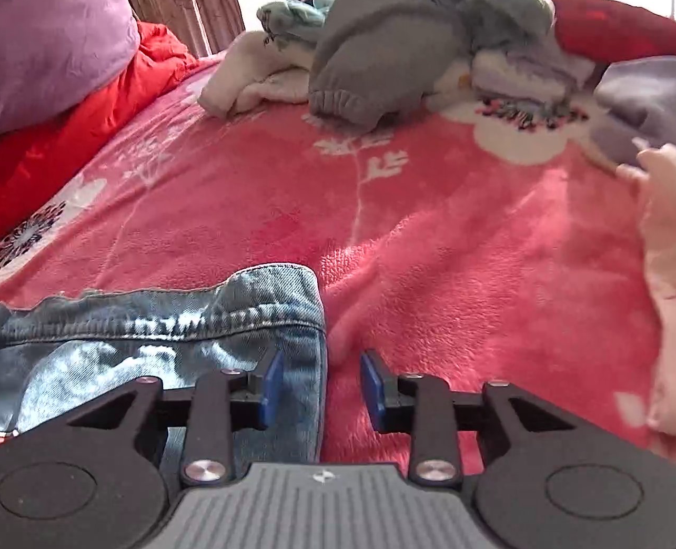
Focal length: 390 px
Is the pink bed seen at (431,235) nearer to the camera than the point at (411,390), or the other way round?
I'd say the point at (411,390).
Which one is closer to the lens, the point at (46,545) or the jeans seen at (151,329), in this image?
The point at (46,545) is closest.
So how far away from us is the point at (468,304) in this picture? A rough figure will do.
The depth is 19 cm.
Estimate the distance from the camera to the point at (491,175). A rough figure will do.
It's about 26 cm away.
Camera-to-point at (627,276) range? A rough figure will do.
Roughly 18 cm from the viewpoint.
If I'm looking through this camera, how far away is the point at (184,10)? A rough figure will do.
The depth is 145 cm.
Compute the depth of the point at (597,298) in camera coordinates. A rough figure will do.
Roughly 17 cm from the viewpoint.
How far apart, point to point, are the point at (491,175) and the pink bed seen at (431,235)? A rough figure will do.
Straight line: 8 cm.
